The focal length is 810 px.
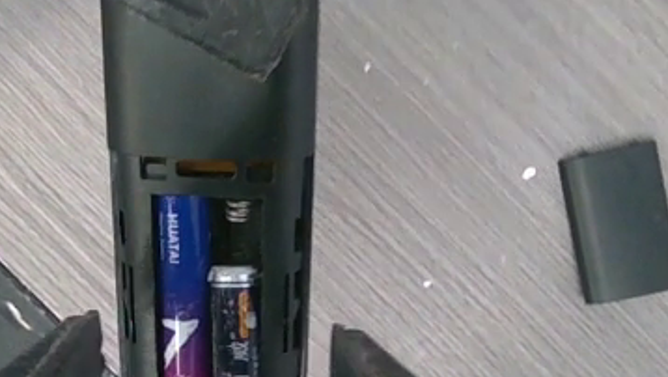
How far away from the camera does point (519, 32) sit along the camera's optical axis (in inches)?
13.60

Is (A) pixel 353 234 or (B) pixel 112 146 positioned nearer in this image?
(B) pixel 112 146

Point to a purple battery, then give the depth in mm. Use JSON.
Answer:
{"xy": [181, 295], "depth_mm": 154}

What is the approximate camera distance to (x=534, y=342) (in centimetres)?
35.8

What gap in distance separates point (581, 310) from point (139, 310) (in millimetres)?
249

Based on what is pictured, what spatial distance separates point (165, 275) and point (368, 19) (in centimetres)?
21.2

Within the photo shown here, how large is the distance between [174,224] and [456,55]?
21.9 centimetres

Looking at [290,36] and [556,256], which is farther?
[556,256]

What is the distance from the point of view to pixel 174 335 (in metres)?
0.156

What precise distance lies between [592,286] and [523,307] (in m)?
0.029

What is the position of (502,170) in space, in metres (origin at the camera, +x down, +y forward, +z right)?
(-0.007, 0.350, 0.069)

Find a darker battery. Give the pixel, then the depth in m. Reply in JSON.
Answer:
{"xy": [237, 361], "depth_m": 0.156}

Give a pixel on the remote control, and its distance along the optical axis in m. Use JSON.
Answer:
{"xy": [202, 109], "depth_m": 0.144}

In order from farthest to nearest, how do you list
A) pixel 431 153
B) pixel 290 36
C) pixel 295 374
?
pixel 431 153 > pixel 295 374 > pixel 290 36

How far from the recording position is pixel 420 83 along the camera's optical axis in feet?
1.132

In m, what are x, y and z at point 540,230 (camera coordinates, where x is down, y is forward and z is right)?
(0.018, 0.353, 0.085)

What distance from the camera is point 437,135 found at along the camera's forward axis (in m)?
0.348

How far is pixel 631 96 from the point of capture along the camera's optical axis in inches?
13.78

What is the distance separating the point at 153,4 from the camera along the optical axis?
13.0 centimetres

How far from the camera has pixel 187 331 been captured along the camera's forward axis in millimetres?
156
